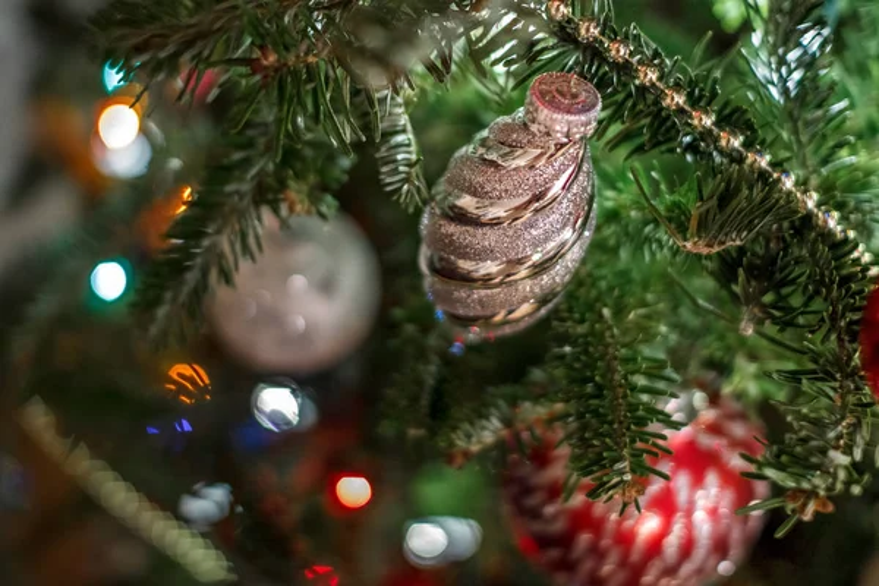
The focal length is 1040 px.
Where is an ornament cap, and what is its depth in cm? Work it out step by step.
Position in the image: (563, 106)
Endpoints: (528, 97), (596, 115)
Span in pixels = √((596 − 528)² + (115 − 97)²) = 70 px
True span ≈ 2.1 cm
Distance from the camera = focal length × true span ÷ span in pixels = 1040 × 2.1 ÷ 70 = 31.2 cm
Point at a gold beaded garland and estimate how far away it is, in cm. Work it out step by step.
Position in the image: (698, 117)
Endpoints: (548, 3), (868, 255)
Span in pixels = √((868 − 548)² + (255 − 3)²) = 407 px
True span ≈ 12.7 cm
Distance from the camera = focal length × true span ÷ span in pixels = 1040 × 12.7 ÷ 407 = 32.5 cm
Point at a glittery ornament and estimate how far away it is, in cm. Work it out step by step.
Position in the image: (514, 211)
Endpoints: (465, 325), (573, 76)
Span in pixels = √((573 − 465)² + (325 − 76)²) = 271 px
True span ≈ 8.9 cm
Distance from the camera = focal length × true span ÷ span in pixels = 1040 × 8.9 ÷ 271 = 34.2 cm
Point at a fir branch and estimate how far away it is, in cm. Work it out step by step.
Position in the image: (608, 388)
Endpoints: (588, 274), (626, 503)
Span in pixels = √((626 − 588)² + (503 − 274)²) = 232 px
True span ≈ 8.2 cm
Distance from the camera = focal length × true span ÷ span in pixels = 1040 × 8.2 ÷ 232 = 36.8 cm
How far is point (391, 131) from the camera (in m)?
0.37
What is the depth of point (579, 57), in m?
0.33
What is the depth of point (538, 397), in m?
0.42
